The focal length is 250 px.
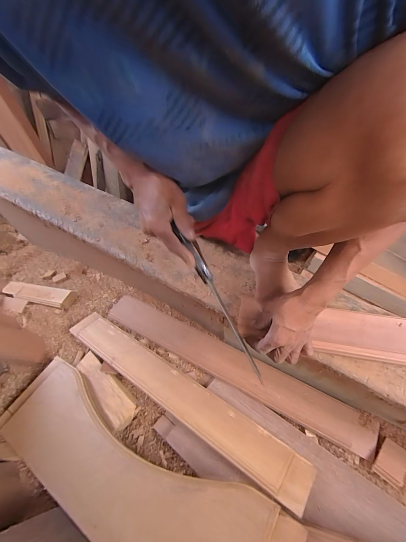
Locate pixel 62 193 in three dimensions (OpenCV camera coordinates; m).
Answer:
(-0.434, -0.233, 0.853)

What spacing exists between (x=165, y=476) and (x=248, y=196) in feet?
1.737

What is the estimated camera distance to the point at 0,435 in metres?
0.625

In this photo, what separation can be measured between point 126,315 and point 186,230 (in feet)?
1.541

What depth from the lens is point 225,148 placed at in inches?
12.44

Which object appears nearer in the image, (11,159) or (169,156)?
(169,156)

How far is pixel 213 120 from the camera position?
0.943 ft

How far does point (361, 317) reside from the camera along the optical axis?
45.7cm

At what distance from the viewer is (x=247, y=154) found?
1.074 feet

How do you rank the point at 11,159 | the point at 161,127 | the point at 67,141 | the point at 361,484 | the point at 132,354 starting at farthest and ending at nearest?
the point at 67,141
the point at 11,159
the point at 132,354
the point at 361,484
the point at 161,127

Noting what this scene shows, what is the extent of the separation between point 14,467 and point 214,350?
0.512 m

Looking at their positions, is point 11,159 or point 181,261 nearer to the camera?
point 181,261

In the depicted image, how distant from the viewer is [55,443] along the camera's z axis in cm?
54.8

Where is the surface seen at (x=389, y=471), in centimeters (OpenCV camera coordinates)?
(37.0, 39.8, 44.1)

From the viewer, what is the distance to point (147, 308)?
0.815 m

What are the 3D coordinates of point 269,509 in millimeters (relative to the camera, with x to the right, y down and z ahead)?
(111, 391, 375)

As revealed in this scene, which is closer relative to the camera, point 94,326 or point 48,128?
point 94,326

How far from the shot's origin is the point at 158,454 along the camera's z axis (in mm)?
559

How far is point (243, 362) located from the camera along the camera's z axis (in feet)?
2.105

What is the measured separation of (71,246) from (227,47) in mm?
1189

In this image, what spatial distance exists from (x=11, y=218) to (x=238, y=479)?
1641 millimetres

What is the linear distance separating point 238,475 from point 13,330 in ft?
3.553

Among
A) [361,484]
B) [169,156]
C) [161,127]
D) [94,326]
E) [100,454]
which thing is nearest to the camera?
[161,127]
